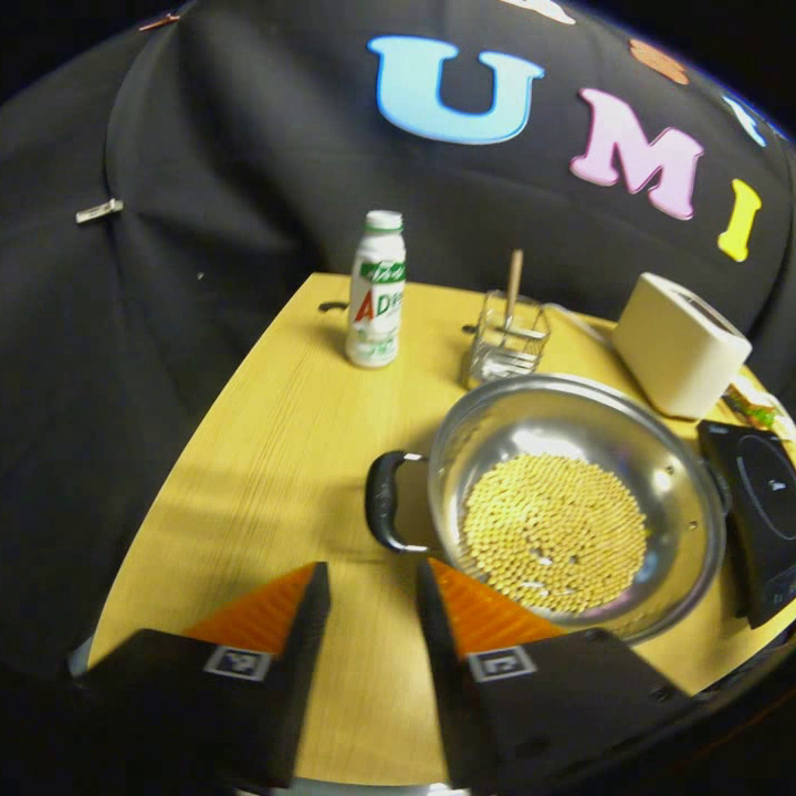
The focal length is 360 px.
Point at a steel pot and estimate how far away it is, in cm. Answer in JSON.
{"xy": [667, 464], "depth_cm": 26.8}
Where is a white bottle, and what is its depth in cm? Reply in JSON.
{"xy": [376, 290], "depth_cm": 34.8}
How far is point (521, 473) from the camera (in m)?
0.31
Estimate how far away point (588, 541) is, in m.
0.25
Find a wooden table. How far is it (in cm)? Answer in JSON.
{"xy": [262, 464], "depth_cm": 29.5}
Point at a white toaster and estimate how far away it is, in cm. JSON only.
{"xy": [678, 342], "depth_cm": 37.4}
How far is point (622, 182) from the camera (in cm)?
48.2
